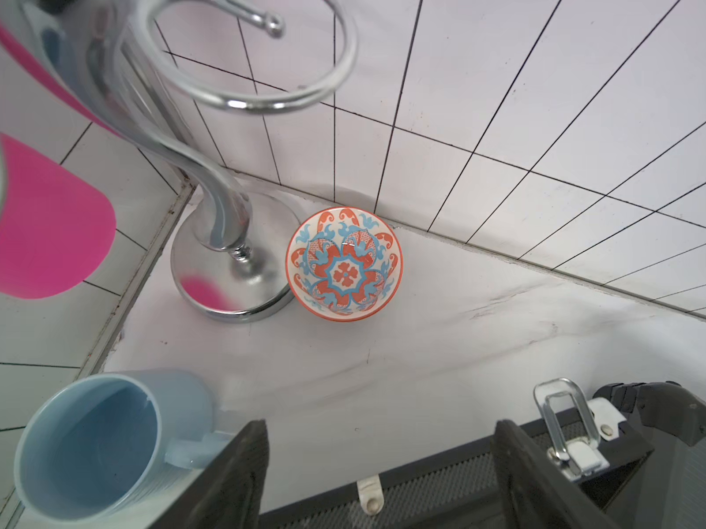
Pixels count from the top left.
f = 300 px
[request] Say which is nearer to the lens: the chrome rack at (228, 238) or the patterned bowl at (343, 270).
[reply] the chrome rack
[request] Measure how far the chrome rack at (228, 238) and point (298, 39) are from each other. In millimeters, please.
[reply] 171 millimeters
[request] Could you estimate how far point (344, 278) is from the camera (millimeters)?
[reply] 345 millimeters
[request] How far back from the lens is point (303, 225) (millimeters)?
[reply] 338 millimeters
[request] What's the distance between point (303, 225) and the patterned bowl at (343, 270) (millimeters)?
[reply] 66 millimeters
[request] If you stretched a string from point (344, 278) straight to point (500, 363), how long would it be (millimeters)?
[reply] 208 millimeters
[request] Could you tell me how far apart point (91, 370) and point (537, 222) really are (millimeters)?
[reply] 521 millimeters
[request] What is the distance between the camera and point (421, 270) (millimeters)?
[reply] 375 millimeters
